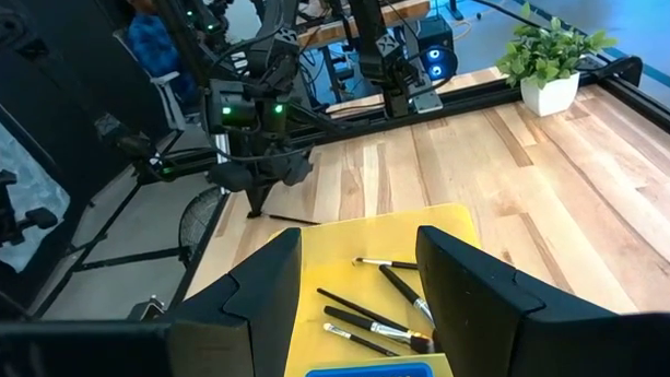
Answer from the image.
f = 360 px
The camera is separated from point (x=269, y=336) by 7.1 centimeters.
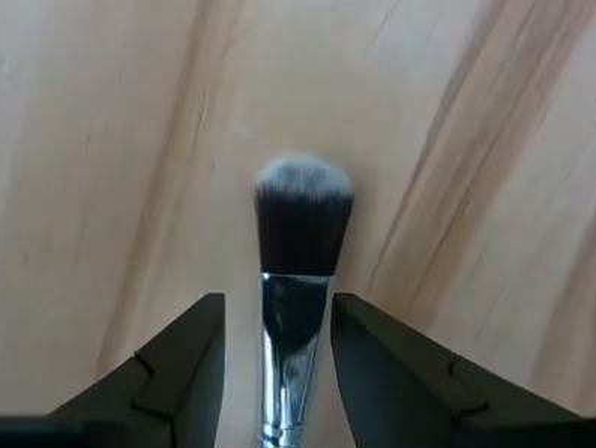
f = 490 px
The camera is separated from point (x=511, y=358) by 12.9 centimeters.
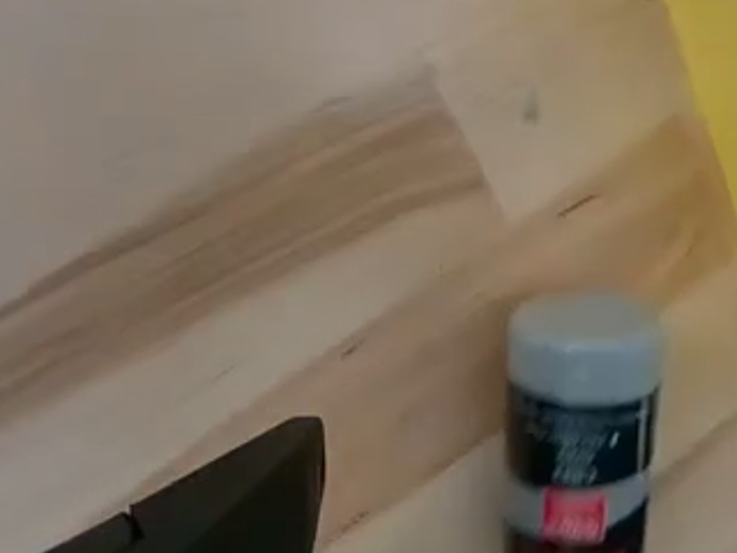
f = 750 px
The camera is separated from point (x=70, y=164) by 14.4 centimeters.
